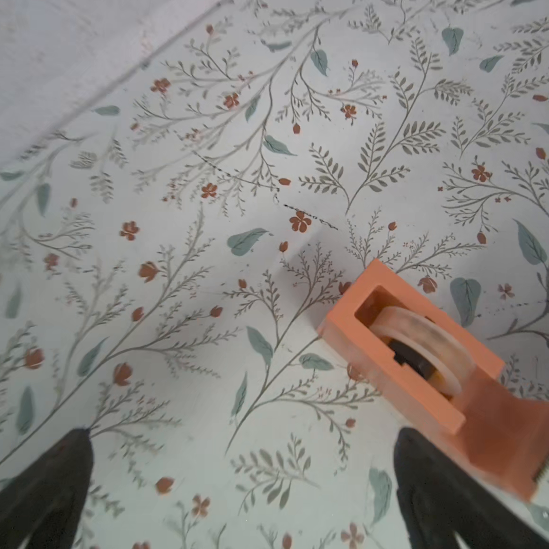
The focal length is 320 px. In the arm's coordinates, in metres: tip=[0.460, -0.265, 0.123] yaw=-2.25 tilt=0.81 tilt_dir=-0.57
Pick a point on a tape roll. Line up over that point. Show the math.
Tape roll: at (400, 324)
Where the gripper would land: (273, 413)
Gap right in the image ≈ 0.066 m
Gap up in the image ≈ 0.041 m
Image right, in the arm's axes = (cos(yaw), sin(yaw)) = (cos(-2.25), sin(-2.25)) = (-0.628, -0.778)
Image up, in the arm's axes = (-sin(yaw), cos(yaw)) = (0.778, -0.628)
Move = gap right × image right + gap up × image up = 0.066 × (-0.628, -0.778) + 0.041 × (0.778, -0.628) = (-0.010, -0.077) m
New position = tip + move = (0.460, -0.265) + (-0.010, -0.077) = (0.450, -0.342) m
Distance to move = √((-0.010)² + (-0.077)²) = 0.078 m
Lined up before moving (within 0.02 m)? 0.078 ≥ 0.02, so no
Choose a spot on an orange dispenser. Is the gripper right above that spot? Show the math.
Orange dispenser: at (501, 435)
Where the gripper would land: (273, 413)
Gap right in the image ≈ 0.107 m
Gap up in the image ≈ -0.006 m
Image right, in the arm's axes = (cos(yaw), sin(yaw)) = (cos(-2.25), sin(-2.25)) = (-0.628, -0.778)
Image up, in the arm's axes = (-sin(yaw), cos(yaw)) = (0.778, -0.628)
Move = gap right × image right + gap up × image up = 0.107 × (-0.628, -0.778) + (-0.006) × (0.778, -0.628) = (-0.072, -0.079) m
New position = tip + move = (0.460, -0.265) + (-0.072, -0.079) = (0.388, -0.344) m
Distance to move = √((-0.072)² + (-0.079)²) = 0.107 m
Lined up (within 0.02 m)? 0.107 ≥ 0.02, so no
